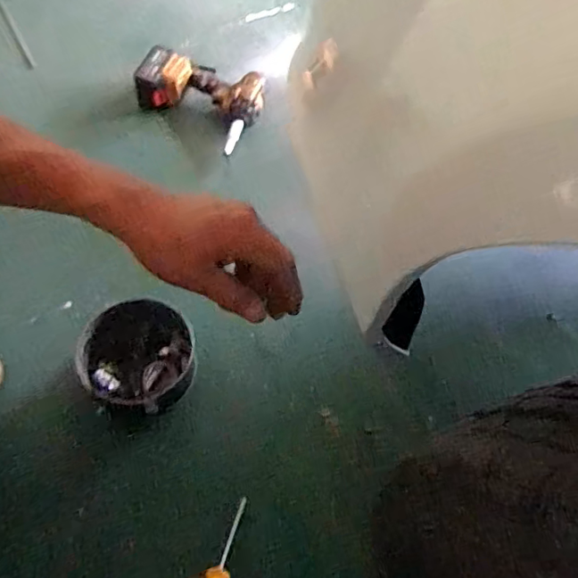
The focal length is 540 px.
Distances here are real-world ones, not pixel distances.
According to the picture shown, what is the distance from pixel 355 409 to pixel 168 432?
27.4 centimetres

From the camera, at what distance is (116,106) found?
3.960 ft

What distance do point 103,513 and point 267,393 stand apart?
0.272 m

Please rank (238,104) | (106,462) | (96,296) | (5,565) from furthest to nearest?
(238,104) > (96,296) > (106,462) > (5,565)

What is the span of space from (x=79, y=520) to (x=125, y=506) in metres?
0.060

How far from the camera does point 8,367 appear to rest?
2.694 feet

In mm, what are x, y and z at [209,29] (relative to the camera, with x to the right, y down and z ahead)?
(-194, -629, 1310)

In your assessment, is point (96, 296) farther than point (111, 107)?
No

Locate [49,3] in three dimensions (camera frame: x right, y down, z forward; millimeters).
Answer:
(-664, -792, 1495)

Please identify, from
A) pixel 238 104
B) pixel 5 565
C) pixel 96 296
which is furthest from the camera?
pixel 238 104

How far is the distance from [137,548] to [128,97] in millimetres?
937

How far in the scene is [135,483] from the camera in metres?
0.740

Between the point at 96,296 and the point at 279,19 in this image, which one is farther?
the point at 279,19

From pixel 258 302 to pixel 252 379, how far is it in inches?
17.69

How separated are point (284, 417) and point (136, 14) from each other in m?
1.223

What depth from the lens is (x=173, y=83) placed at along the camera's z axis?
3.505ft

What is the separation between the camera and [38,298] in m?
0.869

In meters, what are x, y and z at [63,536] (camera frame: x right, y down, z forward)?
(-0.292, 0.321, 0.699)

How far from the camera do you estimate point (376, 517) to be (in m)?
0.640

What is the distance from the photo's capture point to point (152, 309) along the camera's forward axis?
0.811 m

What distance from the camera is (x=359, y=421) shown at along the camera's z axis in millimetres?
762

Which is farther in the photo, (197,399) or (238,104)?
(238,104)

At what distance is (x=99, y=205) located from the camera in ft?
1.221
